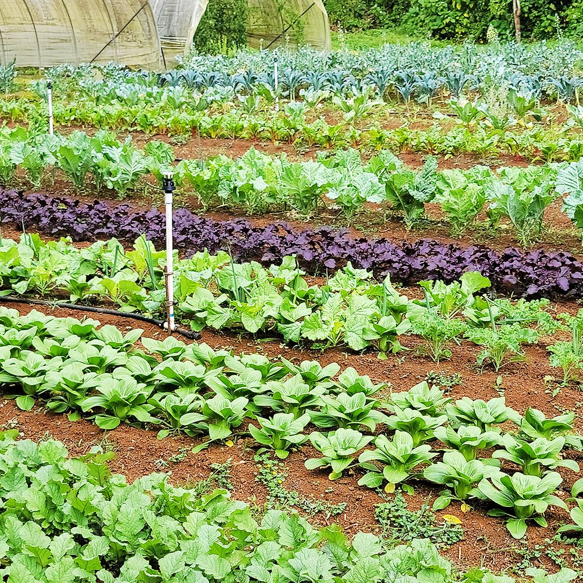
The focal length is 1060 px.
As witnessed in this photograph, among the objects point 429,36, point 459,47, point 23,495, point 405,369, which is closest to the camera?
point 23,495

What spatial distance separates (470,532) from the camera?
4.00 metres

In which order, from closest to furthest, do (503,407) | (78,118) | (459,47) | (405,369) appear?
1. (503,407)
2. (405,369)
3. (78,118)
4. (459,47)

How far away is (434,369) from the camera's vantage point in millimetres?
5672

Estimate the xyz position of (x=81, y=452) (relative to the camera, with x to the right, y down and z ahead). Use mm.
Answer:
(-966, 740, 4831)

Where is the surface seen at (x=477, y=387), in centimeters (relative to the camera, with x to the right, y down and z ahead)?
(95, 49, 535)

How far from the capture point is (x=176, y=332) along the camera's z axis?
6323 mm

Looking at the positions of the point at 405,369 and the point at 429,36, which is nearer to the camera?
the point at 405,369

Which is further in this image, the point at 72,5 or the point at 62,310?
the point at 72,5

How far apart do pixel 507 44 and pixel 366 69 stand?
14.6 feet

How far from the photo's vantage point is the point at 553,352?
5334 millimetres

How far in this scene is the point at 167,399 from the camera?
4.97 meters

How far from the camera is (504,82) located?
1474 centimetres

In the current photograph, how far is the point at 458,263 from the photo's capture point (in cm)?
702

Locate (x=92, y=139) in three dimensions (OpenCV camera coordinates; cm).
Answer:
(-191, -145, 1036)

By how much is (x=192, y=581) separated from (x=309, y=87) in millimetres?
13728

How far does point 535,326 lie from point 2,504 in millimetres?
3447

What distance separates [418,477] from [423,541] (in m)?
1.00

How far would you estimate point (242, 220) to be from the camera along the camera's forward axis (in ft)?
29.6

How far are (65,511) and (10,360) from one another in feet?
6.21

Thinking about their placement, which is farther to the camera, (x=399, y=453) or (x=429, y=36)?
(x=429, y=36)

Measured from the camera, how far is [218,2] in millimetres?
23516

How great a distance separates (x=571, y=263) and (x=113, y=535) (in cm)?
428
